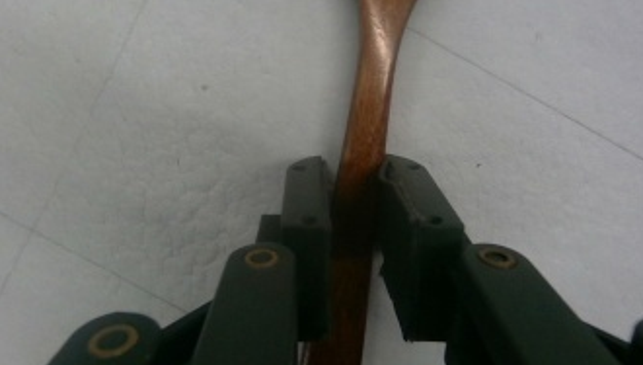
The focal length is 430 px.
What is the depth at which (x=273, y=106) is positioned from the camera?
0.355ft

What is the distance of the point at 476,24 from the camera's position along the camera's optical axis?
0.11 meters

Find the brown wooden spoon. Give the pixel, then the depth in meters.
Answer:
[371, 81], 0.086 meters

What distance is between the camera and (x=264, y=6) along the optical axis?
0.10 metres

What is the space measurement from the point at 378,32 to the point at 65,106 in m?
0.08

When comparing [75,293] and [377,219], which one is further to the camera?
[75,293]

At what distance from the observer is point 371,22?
84 mm

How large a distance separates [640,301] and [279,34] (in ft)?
0.40

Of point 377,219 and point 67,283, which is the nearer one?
point 377,219

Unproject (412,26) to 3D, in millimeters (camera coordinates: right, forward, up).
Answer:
(23, 106, 39)

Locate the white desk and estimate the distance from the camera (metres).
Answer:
(98,81), 0.106 metres

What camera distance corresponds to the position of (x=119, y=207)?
0.364 ft

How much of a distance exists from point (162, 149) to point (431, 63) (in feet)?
0.24

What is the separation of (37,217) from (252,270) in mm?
79

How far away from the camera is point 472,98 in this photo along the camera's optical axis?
0.11 m

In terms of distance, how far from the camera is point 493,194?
11.2cm

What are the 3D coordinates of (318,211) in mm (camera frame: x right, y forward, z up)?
(-1, 74, -5)

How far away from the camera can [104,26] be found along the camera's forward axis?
10.4cm
